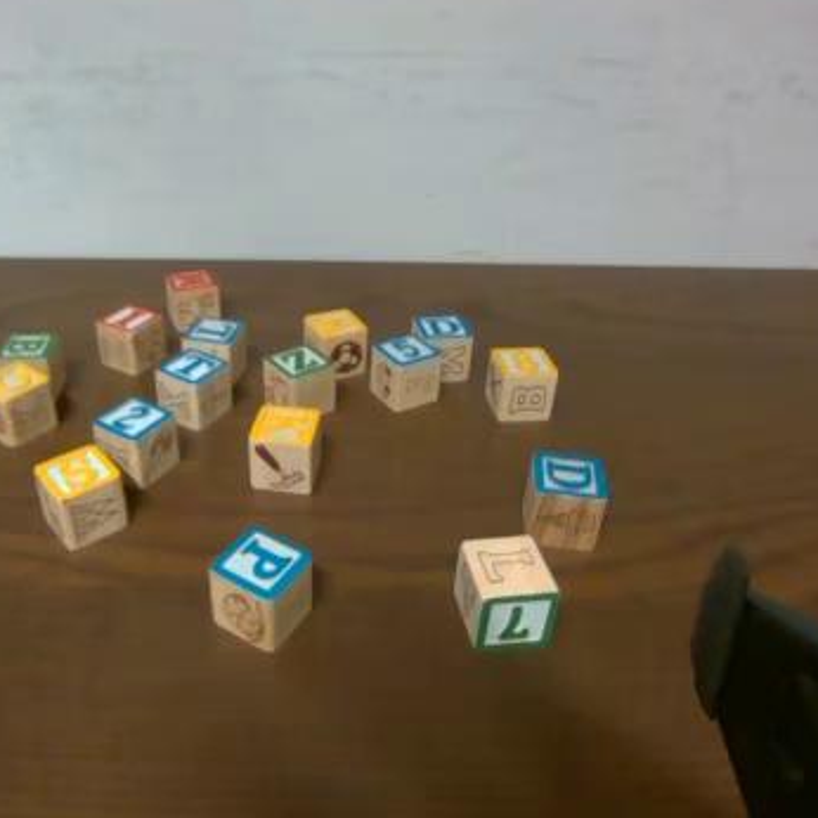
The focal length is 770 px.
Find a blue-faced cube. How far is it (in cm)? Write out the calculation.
Pixel: (261, 570)
Endpoints: (236, 636), (285, 539)
Apparent size = sqrt((285 - 236)**2 + (636 - 539)**2) = 109 px
Real size ~ 4.2 cm
Distance from the camera = focal length * real size / apparent size = 770 * 4.2 / 109 = 29.7 cm
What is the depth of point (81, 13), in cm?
52.7
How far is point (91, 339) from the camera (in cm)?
50.7
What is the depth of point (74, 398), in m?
0.445
